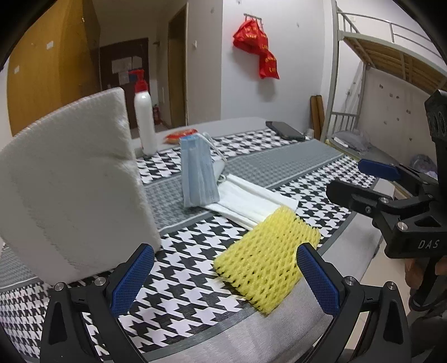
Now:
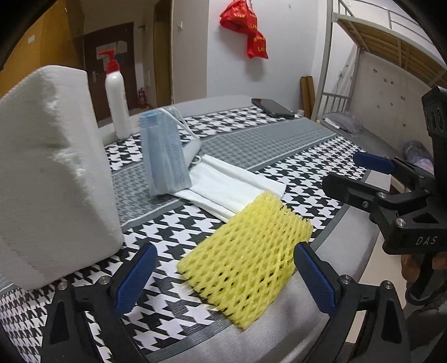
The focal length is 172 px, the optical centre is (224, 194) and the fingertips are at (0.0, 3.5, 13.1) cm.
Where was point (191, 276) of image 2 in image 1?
[225, 270]
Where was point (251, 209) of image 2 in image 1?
[271, 219]
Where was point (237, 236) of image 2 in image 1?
[261, 240]
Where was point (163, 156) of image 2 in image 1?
[198, 174]
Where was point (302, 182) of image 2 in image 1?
[312, 198]
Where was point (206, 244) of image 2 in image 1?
[237, 245]
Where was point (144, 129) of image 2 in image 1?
[185, 151]
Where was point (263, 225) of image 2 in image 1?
[280, 231]
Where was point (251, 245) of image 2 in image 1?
[272, 246]
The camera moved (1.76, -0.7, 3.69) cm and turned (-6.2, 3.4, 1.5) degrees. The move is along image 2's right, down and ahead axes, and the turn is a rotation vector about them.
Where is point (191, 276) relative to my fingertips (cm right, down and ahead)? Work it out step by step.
In image 1: (225, 270)
Lens distortion: small
Without the rotation = (225, 270) rotated by (6.2, -3.4, -1.5) degrees = (217, 249)
Disparity in y = 249 - 276 = -27 px
Pixels from centre = 249 - 194 = 55 px
Depth = (focal length * move down - pixels from centre * move ahead) / disparity = (172 * (-0.7) - 55 * 3.69) / (-27) = (-120.4 - 202.95) / (-27) = -323.35 / (-27) = 12.0 cm
Right of the camera ~ -2.6 cm
Down from the camera ~ 6.3 cm
From the fingertips = (right, down, depth) - fingertips = (-2.6, 6.3, 12.0) - (0.0, 3.5, 13.1) = (-2.6, 2.8, -1.1) cm
Between the fingers? no
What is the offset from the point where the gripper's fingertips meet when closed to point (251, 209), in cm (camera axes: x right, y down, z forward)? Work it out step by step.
In image 1: (271, 219)
Lens distortion: too large to triangulate
Depth ~ 15.4 cm
Right of the camera = (x - centre x) * depth / focal length = (251 - 224) * 15.4 / 172 = 2.4 cm
Down from the camera = (y - centre y) * depth / focal length = (209 - 194) * 15.4 / 172 = 1.3 cm
From the fingertips = (right, down, depth) - fingertips = (2.4, 1.3, 15.4) - (0.0, 3.5, 13.1) = (2.4, -2.2, 2.3) cm
Between the fingers? no
